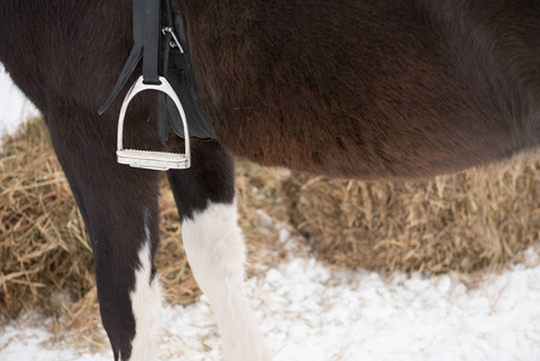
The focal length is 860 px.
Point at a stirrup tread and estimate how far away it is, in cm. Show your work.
Location: (153, 159)
Endpoints: (117, 155), (188, 163)
Apparent span = √((188 - 117)² + (163 - 155)²) = 71 px
Physical span ≈ 12.1 cm
Depth = focal length × physical span / apparent span = 860 × 12.1 / 71 = 146.6 cm
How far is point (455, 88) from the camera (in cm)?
125.4
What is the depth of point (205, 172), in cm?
181.6
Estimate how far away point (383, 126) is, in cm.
132.1
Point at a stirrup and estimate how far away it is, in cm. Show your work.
Location: (153, 155)
Endpoints: (142, 77), (158, 170)
Apparent span = √((158 - 142)² + (170 - 77)²) = 94 px
Physical span ≈ 15.9 cm
Depth = focal length × physical span / apparent span = 860 × 15.9 / 94 = 145.5 cm
